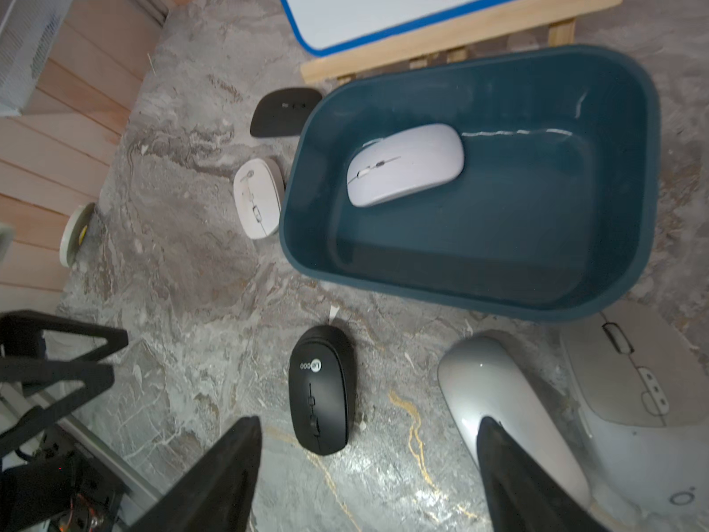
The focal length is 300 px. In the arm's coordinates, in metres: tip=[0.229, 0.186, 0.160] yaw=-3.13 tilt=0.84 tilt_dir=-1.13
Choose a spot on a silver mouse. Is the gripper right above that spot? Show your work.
Silver mouse: pixel (489, 382)
Spot straight below the gripper: (449, 390)
Error right in the picture ≈ 0.027 m
Error up in the picture ≈ 0.006 m
Picture right, in the arm's axes = (cos(yaw), sin(yaw)) = (cos(-3.13), sin(-3.13)) = (-1.000, -0.012)
Picture up, in the arm's axes = (-sin(yaw), cos(yaw)) = (0.012, -1.000)
Move = error right × picture right + error up × picture up = 0.027 × (-1.000, -0.012) + 0.006 × (0.012, -1.000) = (-0.027, -0.006) m
Goal = tip + move = (0.229, 0.186) + (-0.027, -0.006) = (0.202, 0.180) m
Length of the move = √((-0.027)² + (-0.006)²) = 0.028 m
Lined up (within 0.02 m)? 0.028 ≥ 0.02, so no
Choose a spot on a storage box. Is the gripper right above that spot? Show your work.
Storage box: pixel (443, 295)
Spot straight below the gripper: (449, 390)
Error right in the picture ≈ 0.009 m, ignoring height (the point only appears left of the landing spot because of the viewpoint)
Error up in the picture ≈ 0.056 m
Picture right, in the arm's axes = (cos(yaw), sin(yaw)) = (cos(-3.13), sin(-3.13)) = (-1.000, -0.012)
Picture up, in the arm's axes = (-sin(yaw), cos(yaw)) = (0.012, -1.000)
Move = error right × picture right + error up × picture up = 0.009 × (-1.000, -0.012) + 0.056 × (0.012, -1.000) = (-0.008, -0.056) m
Goal = tip + move = (0.229, 0.186) + (-0.008, -0.056) = (0.221, 0.130) m
Length of the move = √((-0.008)² + (-0.056)²) = 0.057 m
Lined up (within 0.02 m)? 0.057 ≥ 0.02, so no
